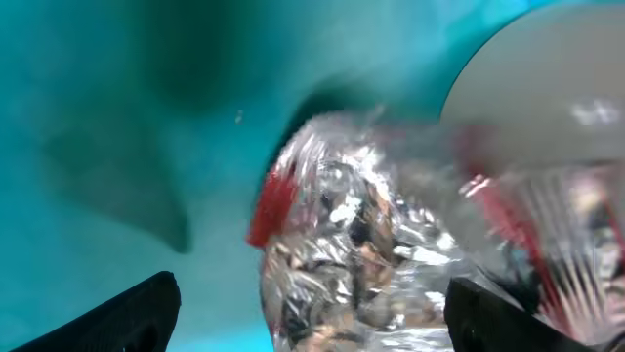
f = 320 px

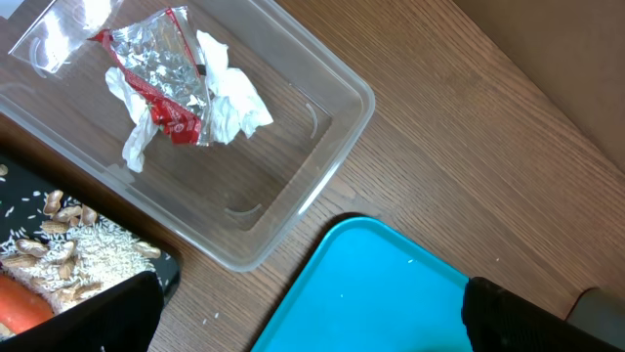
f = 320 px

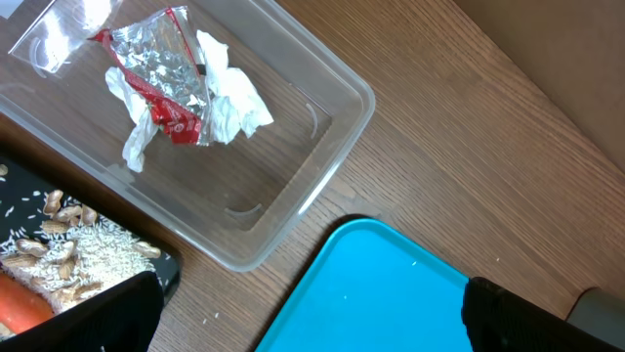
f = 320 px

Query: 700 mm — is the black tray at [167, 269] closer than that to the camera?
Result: Yes.
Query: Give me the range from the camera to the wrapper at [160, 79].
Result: 275 mm.
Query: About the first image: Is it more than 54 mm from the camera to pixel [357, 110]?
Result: Yes.
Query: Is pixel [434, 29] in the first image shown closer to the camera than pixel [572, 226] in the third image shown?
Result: Yes.
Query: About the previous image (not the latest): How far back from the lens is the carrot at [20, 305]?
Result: 284 mm.
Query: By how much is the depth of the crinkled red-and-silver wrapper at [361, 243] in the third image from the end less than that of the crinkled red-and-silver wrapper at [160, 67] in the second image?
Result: 179 mm.
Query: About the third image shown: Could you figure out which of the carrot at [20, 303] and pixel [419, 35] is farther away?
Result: Pixel [419, 35].
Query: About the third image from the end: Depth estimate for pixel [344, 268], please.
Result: 96 mm.
